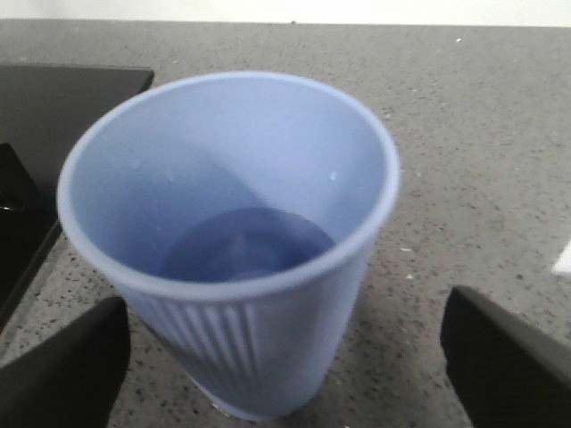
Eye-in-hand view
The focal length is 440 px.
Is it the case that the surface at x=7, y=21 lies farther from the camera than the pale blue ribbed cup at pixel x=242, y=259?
Yes.
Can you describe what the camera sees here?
A pale blue cup with ribbed sides stands upright on a speckled grey surface, with its open top facing the camera. Two dark, blurry gripper fingers reach in from the bottom corners, one on each side of the cup. A flat black object lies at the left, and part of something white shows at the right edge.
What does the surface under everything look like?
It is a grey, speckled surface, like a stone-look countertop.
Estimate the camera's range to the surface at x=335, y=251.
3.5in.
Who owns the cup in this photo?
The photo doesn't show who owns the cup, so I can't tell.
